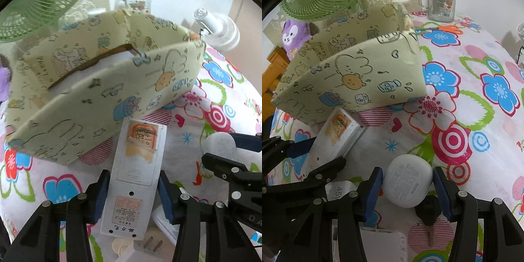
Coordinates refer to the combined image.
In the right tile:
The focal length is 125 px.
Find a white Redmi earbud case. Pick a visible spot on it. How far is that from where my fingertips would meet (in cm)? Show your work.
Where the fingertips would meet: pixel (408, 172), depth ≈ 12.9 cm
White Redmi earbud case: pixel (407, 182), depth ≈ 10.6 cm
Ahead = object depth - fingertip depth = 10.6 - 12.9 = -2.3 cm
Right of the fingertips ≈ -0.1 cm
Down from the fingertips ≈ 0.2 cm
Distance = √(ahead² + right² + down²) = √((-2.3)² + (-0.1)² + 0.2²) = 2.3 cm
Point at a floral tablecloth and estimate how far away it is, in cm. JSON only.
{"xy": [489, 141], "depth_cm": 13.6}
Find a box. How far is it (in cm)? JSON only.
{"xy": [352, 80], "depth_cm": 9.9}
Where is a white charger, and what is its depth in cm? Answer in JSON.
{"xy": [337, 192], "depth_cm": 11.3}
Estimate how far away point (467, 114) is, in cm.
14.9
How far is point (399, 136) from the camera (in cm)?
15.2
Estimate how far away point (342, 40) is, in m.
0.153
